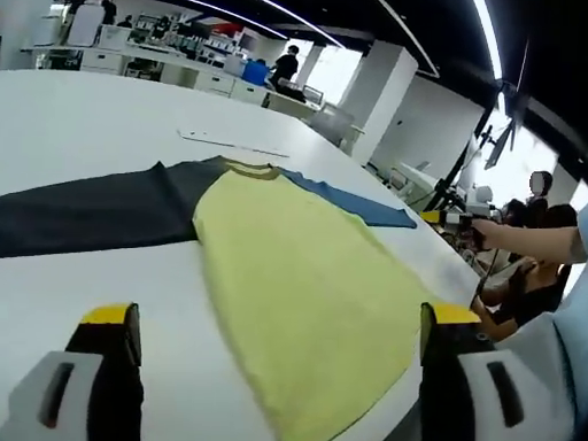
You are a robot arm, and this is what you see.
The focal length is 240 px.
Question: As seen in the photo, which lies farther from the camera: the spot at (339,78) or the spot at (448,263)?
[A] the spot at (448,263)
[B] the spot at (339,78)
Answer: [B] the spot at (339,78)

Question: Report the point-to-point distance between the spot at (199,330) and the spot at (339,78).
[A] 3931 millimeters
[B] 6124 millimeters
[C] 1620 millimeters
[D] 2524 millimeters
Answer: [B] 6124 millimeters

Question: distance camera the spot at (273,301)
[A] 232 millimeters
[B] 496 millimeters
Answer: [A] 232 millimeters

